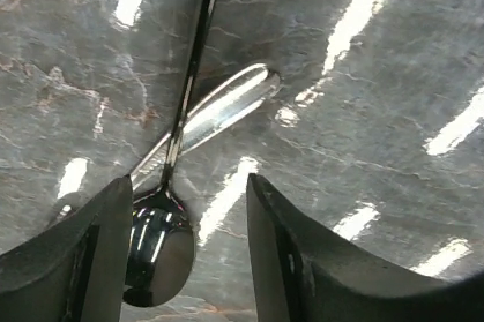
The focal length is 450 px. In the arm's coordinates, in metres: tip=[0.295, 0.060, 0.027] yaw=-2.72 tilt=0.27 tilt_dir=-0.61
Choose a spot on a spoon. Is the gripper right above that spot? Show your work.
Spoon: at (162, 232)
Where the gripper would land: (196, 149)
Error right in the image ≈ -0.013 m
Error up in the image ≈ -0.039 m
Image right, in the arm's axes = (cos(yaw), sin(yaw)) = (cos(-2.72), sin(-2.72)) = (-0.912, -0.409)
Image up, in the arm's axes = (-sin(yaw), cos(yaw)) = (0.409, -0.912)
Move = error right × image right + error up × image up = -0.013 × (-0.912, -0.409) + (-0.039) × (0.409, -0.912) = (-0.004, 0.041) m
Goal = tip + move = (0.295, 0.060) + (-0.004, 0.041) = (0.291, 0.101) m
Length of the move = √((-0.004)² + 0.041²) = 0.041 m
Lined up (within 0.02 m)? 0.041 ≥ 0.02, so no
